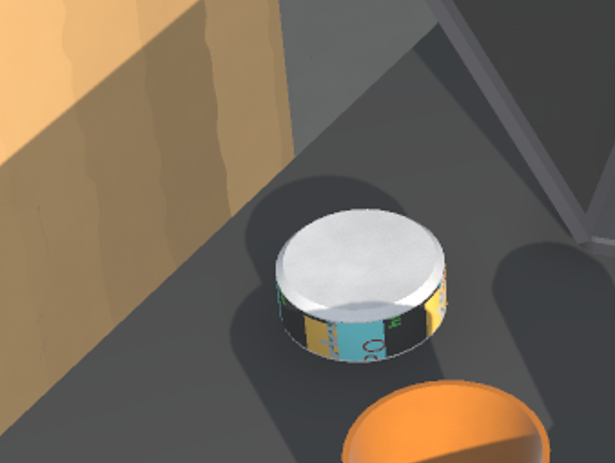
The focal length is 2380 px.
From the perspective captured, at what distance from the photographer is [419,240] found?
3.937 ft

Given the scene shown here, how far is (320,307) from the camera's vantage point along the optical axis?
46.02 inches

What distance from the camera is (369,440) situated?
3.368 feet

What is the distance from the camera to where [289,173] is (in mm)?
1306

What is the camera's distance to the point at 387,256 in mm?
1192

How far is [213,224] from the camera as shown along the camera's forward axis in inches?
74.76

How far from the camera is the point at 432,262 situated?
1.19 m
